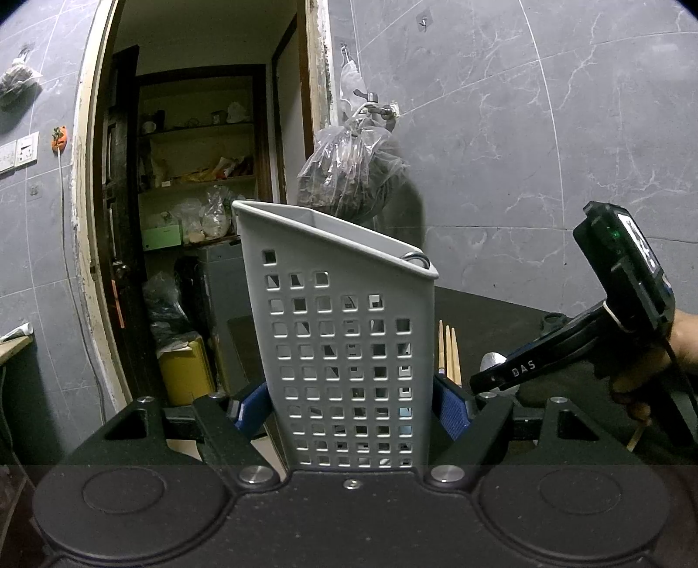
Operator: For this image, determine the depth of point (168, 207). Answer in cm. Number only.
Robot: 175.7
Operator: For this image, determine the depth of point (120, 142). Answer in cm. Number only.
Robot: 114.8
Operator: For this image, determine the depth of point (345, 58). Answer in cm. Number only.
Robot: 82.3
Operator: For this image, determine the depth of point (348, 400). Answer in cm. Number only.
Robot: 13.4
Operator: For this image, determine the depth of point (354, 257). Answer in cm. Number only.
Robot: 11.8
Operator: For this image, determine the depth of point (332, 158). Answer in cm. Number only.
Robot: 63.1
